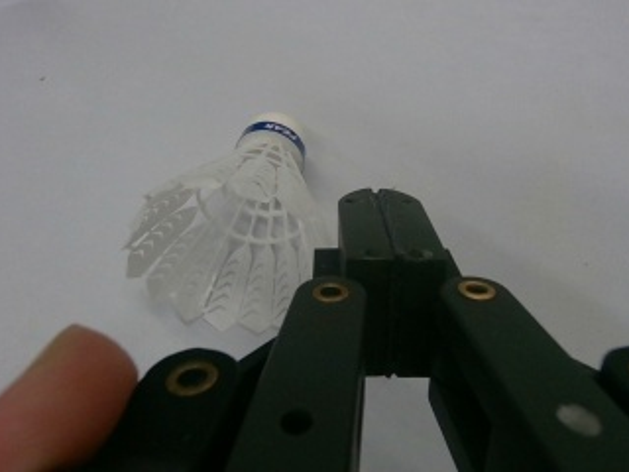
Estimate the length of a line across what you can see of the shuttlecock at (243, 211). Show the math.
Actual span ~ 8.2 cm
Endpoints: (179, 315), (297, 125)
Apparent span = sqrt((297 - 179)**2 + (315 - 125)**2) = 224 px
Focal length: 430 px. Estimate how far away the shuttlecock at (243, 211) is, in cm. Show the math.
Depth = focal length * actual span / apparent span = 430 * 8.2 / 224 = 15.7 cm
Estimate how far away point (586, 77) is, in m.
0.200
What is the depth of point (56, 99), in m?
0.208
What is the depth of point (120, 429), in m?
0.053
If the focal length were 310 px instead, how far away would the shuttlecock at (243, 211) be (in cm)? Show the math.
Depth = focal length * actual span / apparent span = 310 * 8.2 / 224 = 11.3 cm
